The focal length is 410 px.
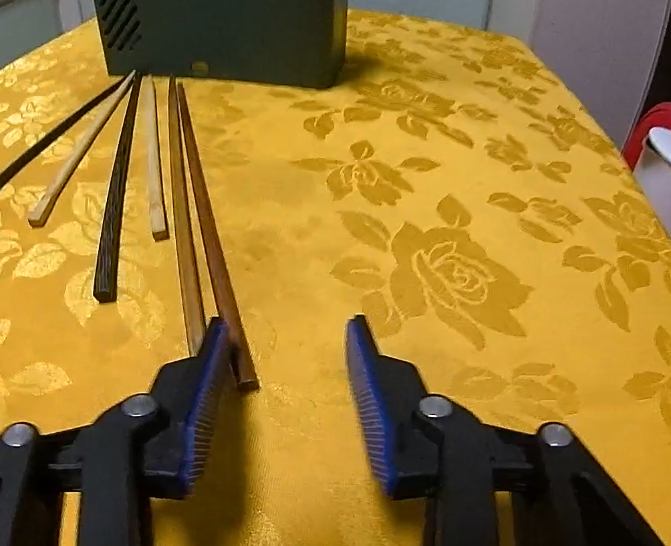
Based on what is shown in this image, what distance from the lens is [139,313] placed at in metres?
0.140

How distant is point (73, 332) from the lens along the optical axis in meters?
0.130

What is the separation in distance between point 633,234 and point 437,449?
20.3 cm

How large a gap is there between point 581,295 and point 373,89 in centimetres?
21.2

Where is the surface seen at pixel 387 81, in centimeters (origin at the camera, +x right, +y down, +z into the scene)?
(4.5, -14.9, 30.0)

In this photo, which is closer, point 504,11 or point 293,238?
point 293,238

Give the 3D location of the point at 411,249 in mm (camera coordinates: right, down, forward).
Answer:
(32, -9, 173)

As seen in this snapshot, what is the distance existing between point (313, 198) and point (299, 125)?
7.4 cm

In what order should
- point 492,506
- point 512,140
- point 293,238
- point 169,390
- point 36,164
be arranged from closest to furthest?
point 492,506, point 169,390, point 293,238, point 36,164, point 512,140

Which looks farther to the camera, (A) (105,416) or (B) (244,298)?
(B) (244,298)

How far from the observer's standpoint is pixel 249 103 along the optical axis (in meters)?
0.260

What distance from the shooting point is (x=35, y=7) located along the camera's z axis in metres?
0.712

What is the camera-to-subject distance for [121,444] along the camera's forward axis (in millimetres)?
64

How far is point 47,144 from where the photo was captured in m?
0.216

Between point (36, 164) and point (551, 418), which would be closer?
point (551, 418)

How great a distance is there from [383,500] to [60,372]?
0.375 feet

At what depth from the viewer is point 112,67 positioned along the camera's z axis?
0.956ft

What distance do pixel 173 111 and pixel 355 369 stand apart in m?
0.220

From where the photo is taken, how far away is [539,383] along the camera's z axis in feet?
0.435

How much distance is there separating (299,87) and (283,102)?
1.19 inches

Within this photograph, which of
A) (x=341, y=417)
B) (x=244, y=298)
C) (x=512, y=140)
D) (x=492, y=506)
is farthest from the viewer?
(x=512, y=140)

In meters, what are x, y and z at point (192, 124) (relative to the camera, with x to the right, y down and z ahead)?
(-0.090, -0.093, 0.237)

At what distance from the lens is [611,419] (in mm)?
122
